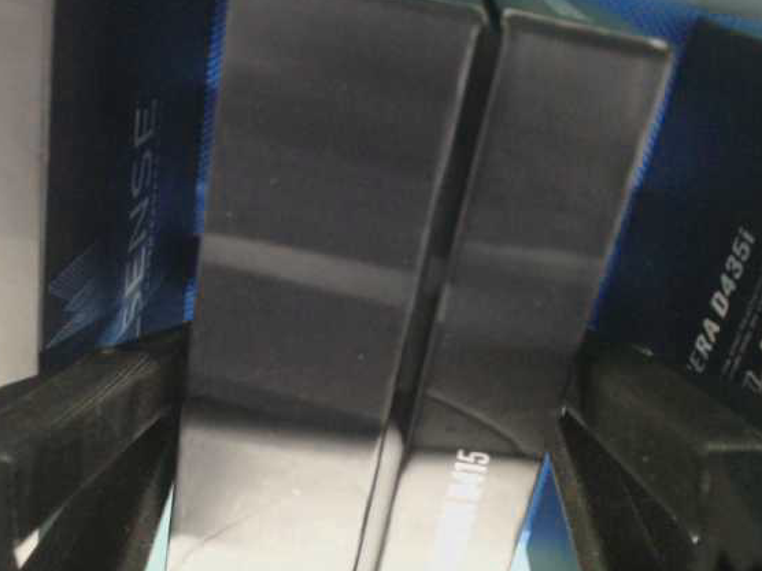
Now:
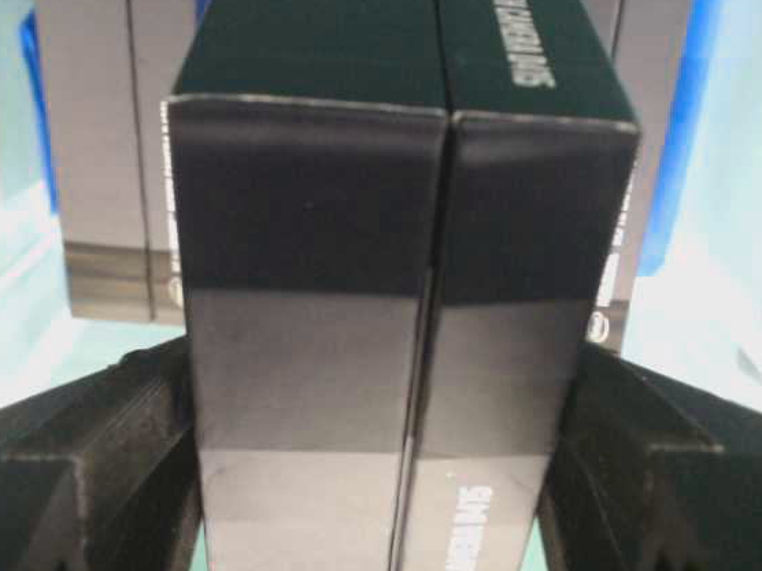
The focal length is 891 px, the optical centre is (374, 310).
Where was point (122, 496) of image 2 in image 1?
on the gripper
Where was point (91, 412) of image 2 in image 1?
on the gripper
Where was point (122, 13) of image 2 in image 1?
out of view
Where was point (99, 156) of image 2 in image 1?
out of view
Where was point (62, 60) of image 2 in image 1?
out of view
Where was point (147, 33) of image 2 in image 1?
out of view
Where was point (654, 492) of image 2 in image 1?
on the gripper
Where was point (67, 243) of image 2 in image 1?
out of view
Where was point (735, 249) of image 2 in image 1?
out of view
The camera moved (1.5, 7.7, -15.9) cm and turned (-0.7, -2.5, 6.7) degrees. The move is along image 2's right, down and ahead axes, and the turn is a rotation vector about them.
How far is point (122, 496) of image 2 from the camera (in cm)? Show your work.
In image 1: it moves with the camera, so can't triangulate
Depth: about 10.5 cm
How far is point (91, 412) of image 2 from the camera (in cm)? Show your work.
In image 1: it moves with the camera, so can't triangulate
Depth: about 10.3 cm
